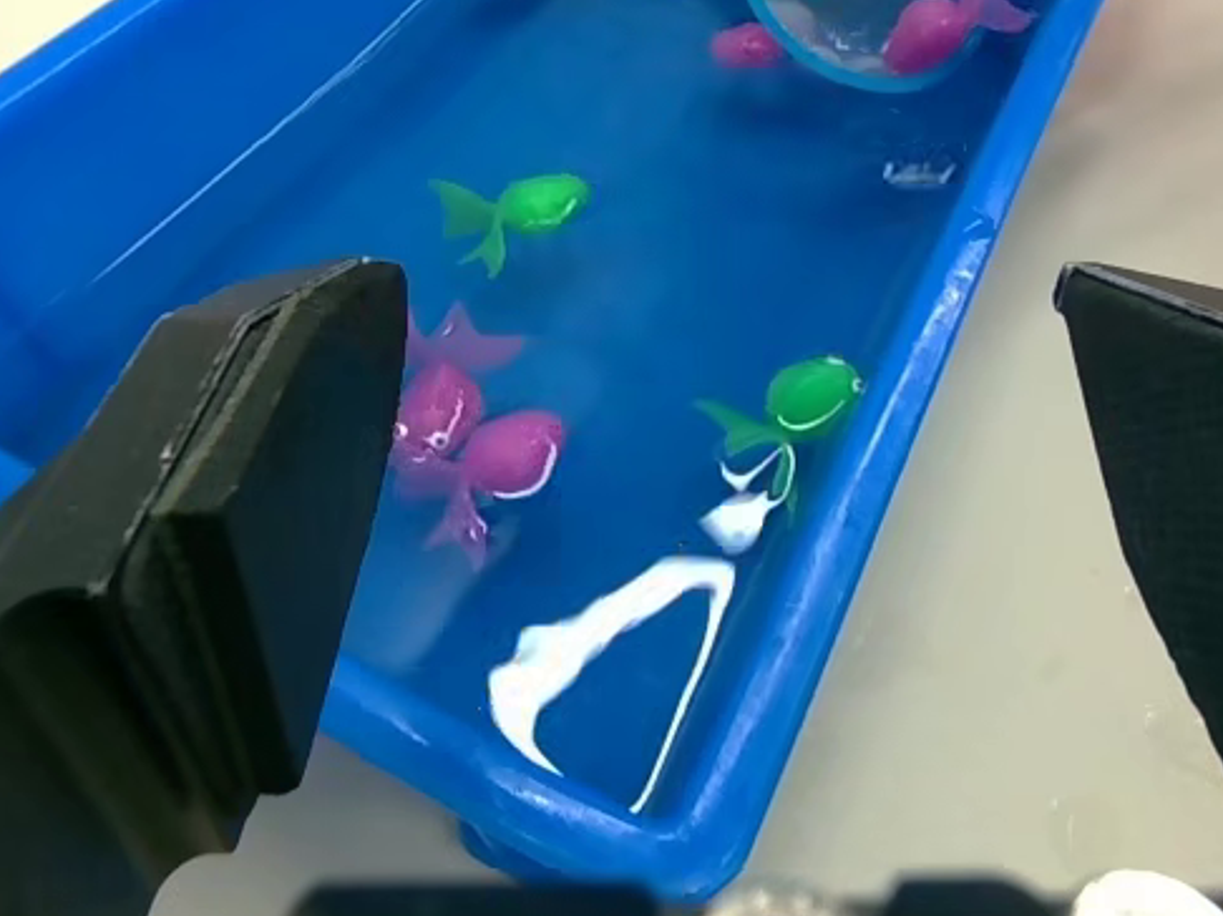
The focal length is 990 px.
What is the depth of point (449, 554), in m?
0.204
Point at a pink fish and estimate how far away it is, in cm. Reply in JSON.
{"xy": [937, 23], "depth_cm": 27.7}
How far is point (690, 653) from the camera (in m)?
0.197
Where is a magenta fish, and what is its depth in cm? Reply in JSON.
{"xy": [512, 456], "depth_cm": 21.3}
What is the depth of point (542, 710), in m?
0.189
